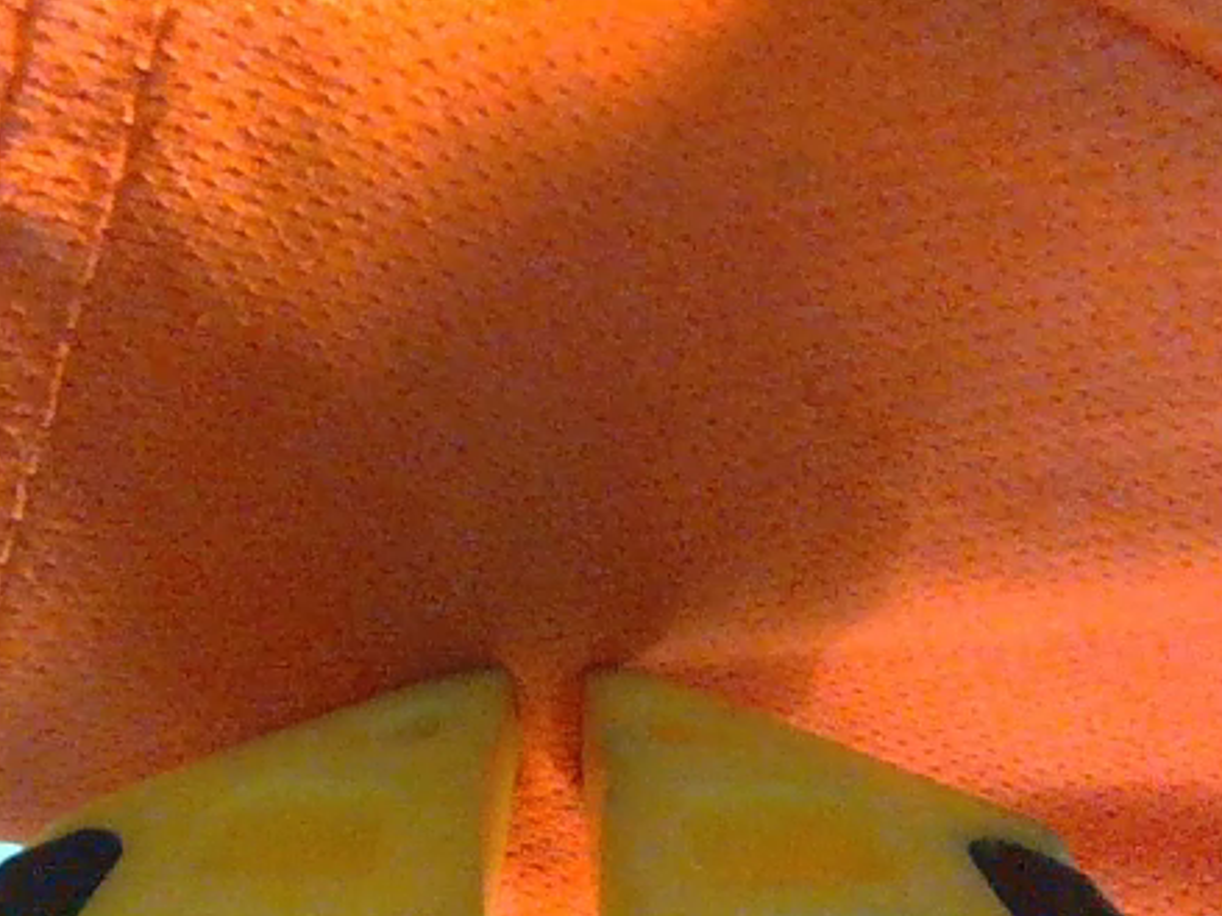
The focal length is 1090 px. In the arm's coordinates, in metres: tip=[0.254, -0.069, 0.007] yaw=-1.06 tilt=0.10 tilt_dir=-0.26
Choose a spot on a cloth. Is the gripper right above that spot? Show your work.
Cloth: at (725, 176)
Spot straight below the gripper: (537, 725)
Gap right in the picture ≈ 0.013 m
Gap up in the picture ≈ 0.049 m
Picture right, in the arm's axes = (cos(yaw), sin(yaw)) = (cos(-1.06), sin(-1.06)) = (0.489, -0.872)
Picture up, in the arm's axes = (-sin(yaw), cos(yaw)) = (0.872, 0.489)
Move = gap right × picture right + gap up × picture up = 0.013 × (0.489, -0.872) + 0.049 × (0.872, 0.489) = (0.049, 0.013) m
Goal = tip + move = (0.254, -0.069) + (0.049, 0.013) = (0.303, -0.056) m
Length of the move = √(0.049² + 0.013²) = 0.051 m
Lined up (within 0.02 m)? 0.051 ≥ 0.02, so no
